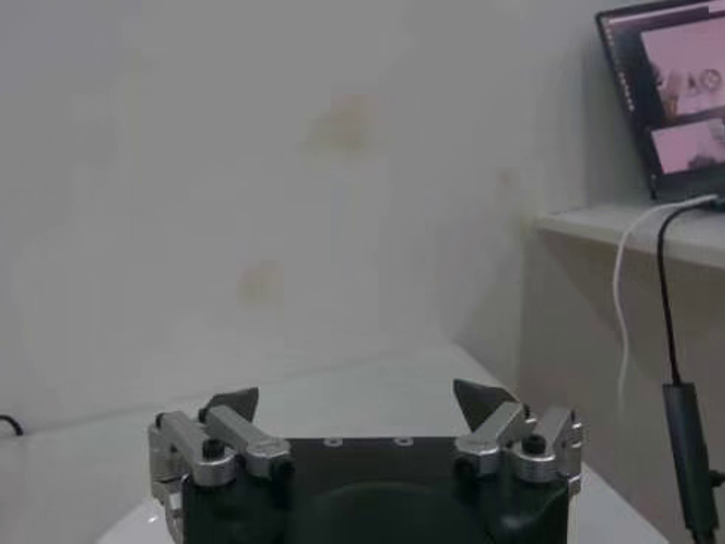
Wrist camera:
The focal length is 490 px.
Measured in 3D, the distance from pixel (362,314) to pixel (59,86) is 46.8 centimetres.
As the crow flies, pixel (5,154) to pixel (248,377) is 40.7 centimetres.
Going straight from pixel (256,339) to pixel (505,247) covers 37.2 centimetres.
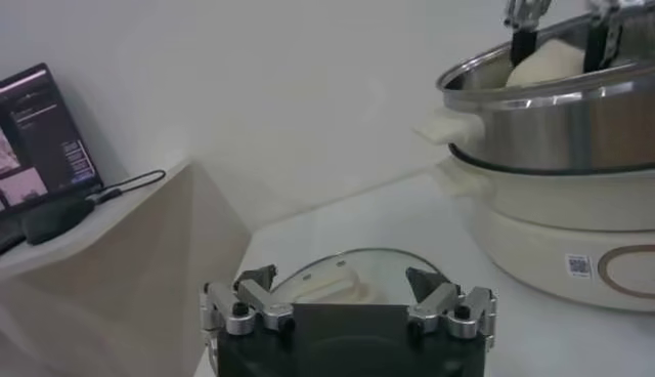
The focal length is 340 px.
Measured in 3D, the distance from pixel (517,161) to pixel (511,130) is 2.8 centimetres.
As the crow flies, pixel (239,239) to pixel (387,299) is 45.3 centimetres.
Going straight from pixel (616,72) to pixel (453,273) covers 27.2 centimetres.
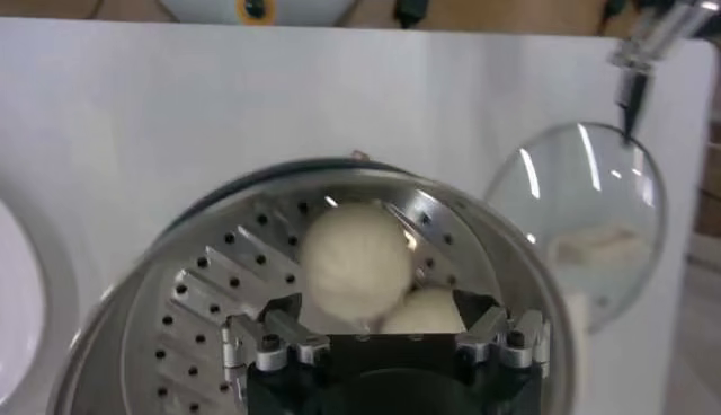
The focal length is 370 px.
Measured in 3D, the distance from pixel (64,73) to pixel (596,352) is 71.2 centimetres.
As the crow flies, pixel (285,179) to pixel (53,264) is 32.1 centimetres.
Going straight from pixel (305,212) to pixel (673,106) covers 52.0 centimetres.
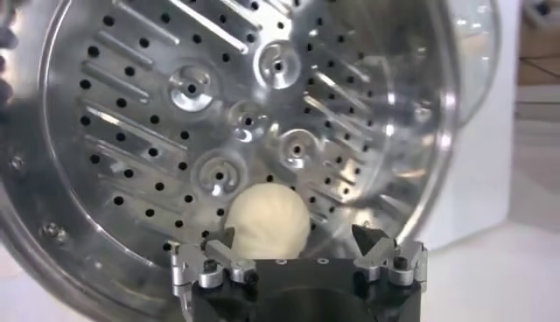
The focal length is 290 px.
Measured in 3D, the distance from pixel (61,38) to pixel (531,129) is 147.0 centimetres.
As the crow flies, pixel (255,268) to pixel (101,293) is 9.2 centimetres.
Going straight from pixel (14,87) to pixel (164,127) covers 8.7 centimetres.
